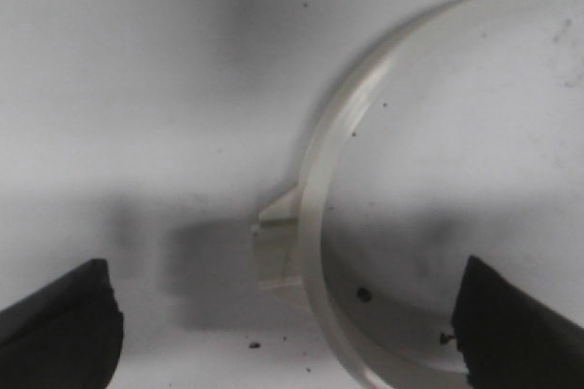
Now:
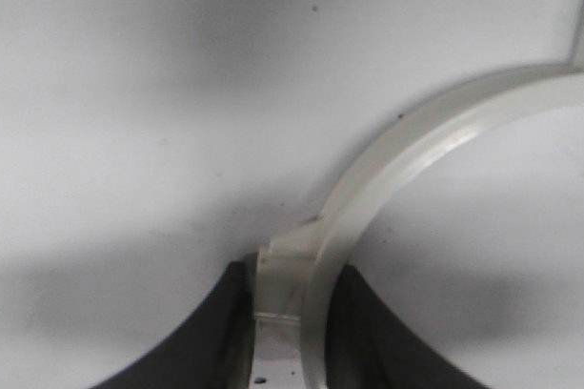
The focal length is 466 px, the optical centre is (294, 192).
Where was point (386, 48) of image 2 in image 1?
[368, 38]
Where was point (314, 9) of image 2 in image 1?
[305, 5]
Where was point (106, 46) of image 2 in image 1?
[121, 34]
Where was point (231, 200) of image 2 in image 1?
[229, 175]
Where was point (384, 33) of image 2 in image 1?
[366, 26]
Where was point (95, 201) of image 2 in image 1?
[108, 174]
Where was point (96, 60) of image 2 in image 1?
[112, 47]
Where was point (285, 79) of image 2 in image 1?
[279, 65]
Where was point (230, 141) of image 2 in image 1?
[229, 121]
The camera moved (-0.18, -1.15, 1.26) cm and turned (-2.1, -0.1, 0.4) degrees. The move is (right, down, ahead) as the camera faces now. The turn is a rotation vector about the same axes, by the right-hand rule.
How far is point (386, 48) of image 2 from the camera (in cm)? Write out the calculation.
Same point in image 1: (368, 38)
Lens distortion: small
With the camera's turn undone = (368, 38) rotated by (2.1, 0.1, -0.4) degrees = (369, 18)
Disparity in y = 18 - 48 = -30 px
Pixels from centre = 18 - 192 = -174 px
Depth = (focal length * move down - pixels from centre * move ahead) / disparity = (466 * (-1.15) - (-174) * 1.26) / (-30) = (-535.9 - (-219.24)) / (-30) = -316.66 / (-30) = 10.6 cm
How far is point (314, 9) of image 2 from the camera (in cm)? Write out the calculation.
Same point in image 1: (305, 5)
Lens distortion: small
With the camera's turn undone = (305, 5) rotated by (2.1, 0.1, -0.4) degrees = (305, -15)
Disparity in y = -15 - 9 = -24 px
Pixels from centre = -15 - 192 = -207 px
Depth = (focal length * move down - pixels from centre * move ahead) / disparity = (466 * (-1.15) - (-207) * 1.26) / (-24) = (-535.9 - (-260.82)) / (-24) = -275.08 / (-24) = 11.5 cm
